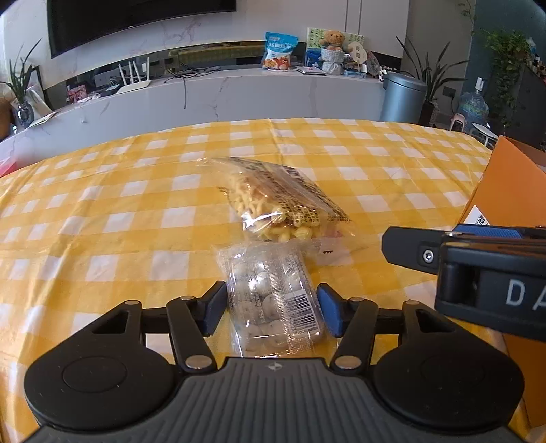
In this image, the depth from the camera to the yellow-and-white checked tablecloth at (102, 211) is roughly 22.0 cm.
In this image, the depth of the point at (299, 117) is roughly 135.1 cm.
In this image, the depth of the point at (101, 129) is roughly 112.4 cm.
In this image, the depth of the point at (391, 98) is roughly 120.4 cm.
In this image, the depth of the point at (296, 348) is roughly 12.5 cm.
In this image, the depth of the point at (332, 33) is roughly 117.4 cm.
